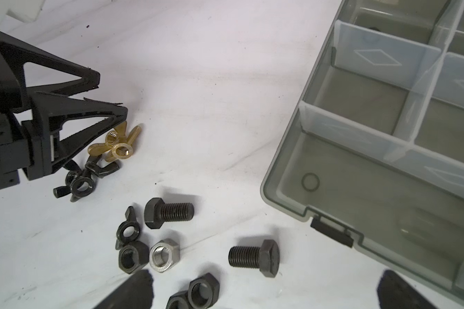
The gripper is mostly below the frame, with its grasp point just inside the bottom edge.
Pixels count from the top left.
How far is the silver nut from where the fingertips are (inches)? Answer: 6.4 inches.
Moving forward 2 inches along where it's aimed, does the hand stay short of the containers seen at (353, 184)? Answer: Yes.
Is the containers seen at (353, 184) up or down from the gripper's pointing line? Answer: Down.
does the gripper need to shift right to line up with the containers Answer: Yes.
